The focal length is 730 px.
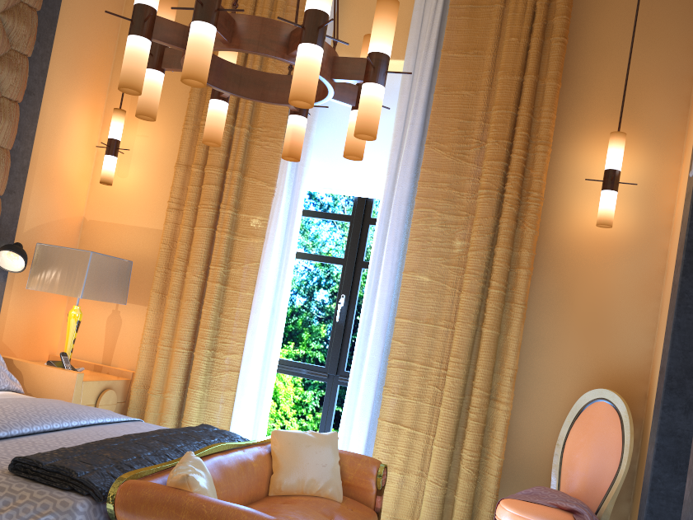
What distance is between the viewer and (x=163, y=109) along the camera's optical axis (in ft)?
17.2

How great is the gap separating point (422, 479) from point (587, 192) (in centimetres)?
195

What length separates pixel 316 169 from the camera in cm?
509

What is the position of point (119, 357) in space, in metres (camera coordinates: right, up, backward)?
(-1.59, -0.68, -5.06)

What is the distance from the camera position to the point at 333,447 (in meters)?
3.57

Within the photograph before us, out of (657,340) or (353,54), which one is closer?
(657,340)

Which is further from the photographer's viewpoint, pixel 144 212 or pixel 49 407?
pixel 144 212

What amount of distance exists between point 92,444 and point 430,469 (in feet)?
6.75

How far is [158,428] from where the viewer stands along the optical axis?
3794 mm

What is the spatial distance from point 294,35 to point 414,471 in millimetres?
2694

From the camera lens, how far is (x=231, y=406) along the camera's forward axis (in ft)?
15.2

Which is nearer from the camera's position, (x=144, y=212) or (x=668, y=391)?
(x=668, y=391)

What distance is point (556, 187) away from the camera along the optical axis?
14.5 feet

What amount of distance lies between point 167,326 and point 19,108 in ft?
5.36

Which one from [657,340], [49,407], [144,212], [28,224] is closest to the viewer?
[49,407]

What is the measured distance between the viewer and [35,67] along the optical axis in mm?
4572

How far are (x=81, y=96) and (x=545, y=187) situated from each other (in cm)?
321

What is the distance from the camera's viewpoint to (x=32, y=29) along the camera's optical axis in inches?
175

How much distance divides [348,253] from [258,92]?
1919 mm

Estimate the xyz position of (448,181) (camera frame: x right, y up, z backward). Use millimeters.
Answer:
(615, 470, -4445)

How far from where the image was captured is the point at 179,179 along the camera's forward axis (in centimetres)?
490

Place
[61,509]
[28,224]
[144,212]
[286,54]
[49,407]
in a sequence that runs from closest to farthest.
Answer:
[61,509] → [286,54] → [49,407] → [28,224] → [144,212]

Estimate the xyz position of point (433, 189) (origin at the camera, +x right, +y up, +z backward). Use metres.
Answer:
(0.53, 0.42, -4.46)
